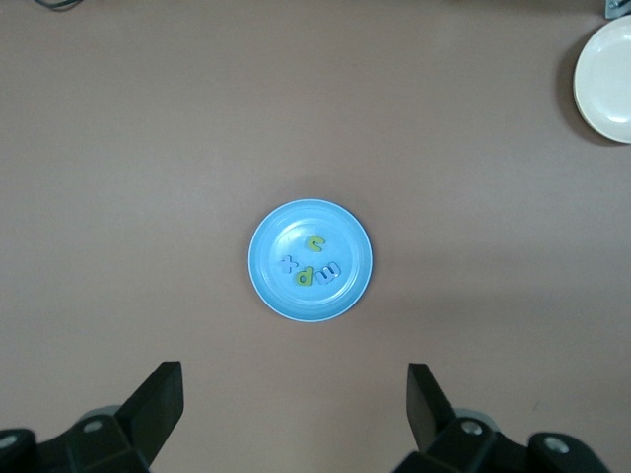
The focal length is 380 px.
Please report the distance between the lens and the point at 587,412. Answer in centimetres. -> roughly 65.8 centimetres
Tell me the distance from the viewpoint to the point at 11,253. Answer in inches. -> roughly 25.2 inches
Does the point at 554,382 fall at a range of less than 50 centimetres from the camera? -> no
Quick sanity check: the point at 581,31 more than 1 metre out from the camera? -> no
